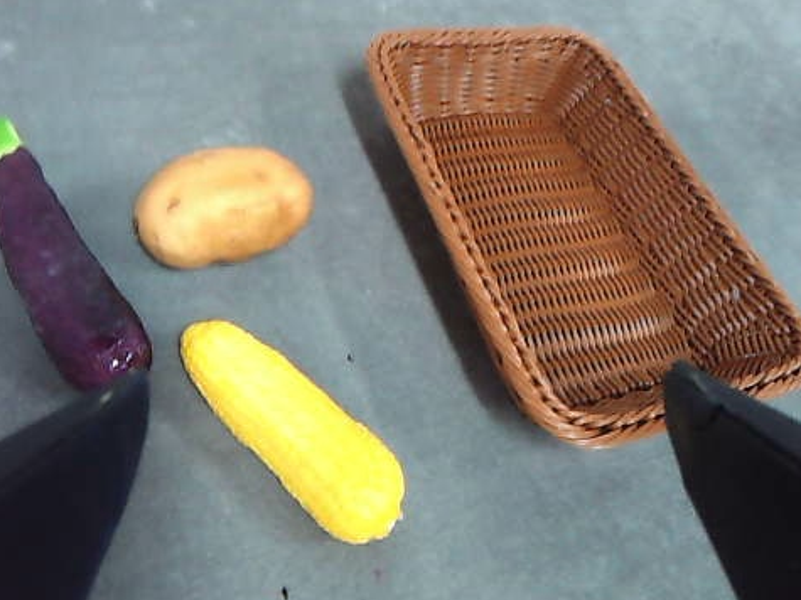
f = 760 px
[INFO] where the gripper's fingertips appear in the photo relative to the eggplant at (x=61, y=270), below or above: below
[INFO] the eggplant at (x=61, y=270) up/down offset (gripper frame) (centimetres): down 7
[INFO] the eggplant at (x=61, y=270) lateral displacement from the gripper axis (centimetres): left 16
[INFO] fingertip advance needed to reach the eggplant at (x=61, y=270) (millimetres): 218
